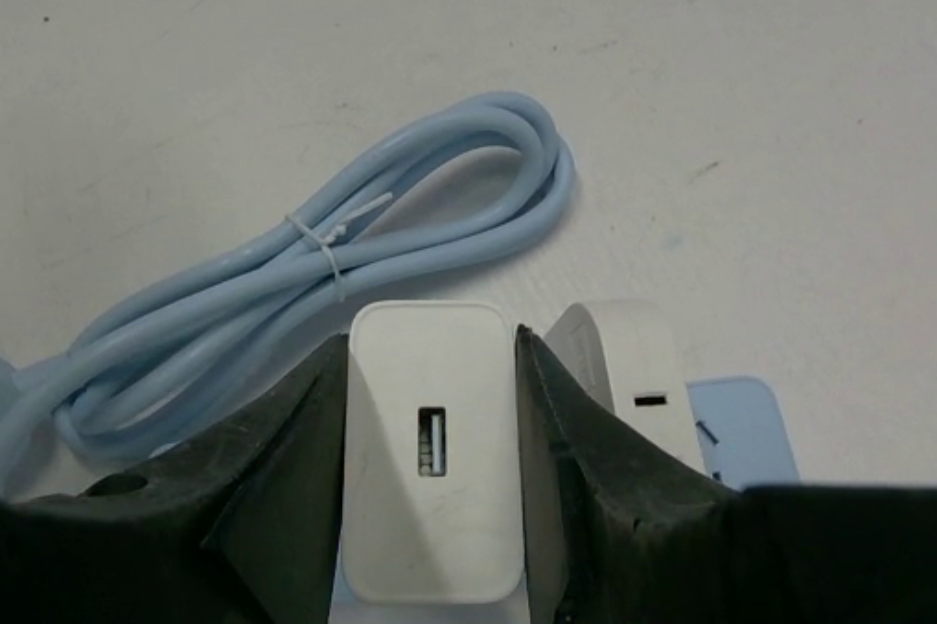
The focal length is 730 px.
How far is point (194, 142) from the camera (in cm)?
25.1
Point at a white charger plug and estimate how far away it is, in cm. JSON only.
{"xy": [433, 483], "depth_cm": 12.4}
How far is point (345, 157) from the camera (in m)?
0.25
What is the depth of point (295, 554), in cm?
9.6
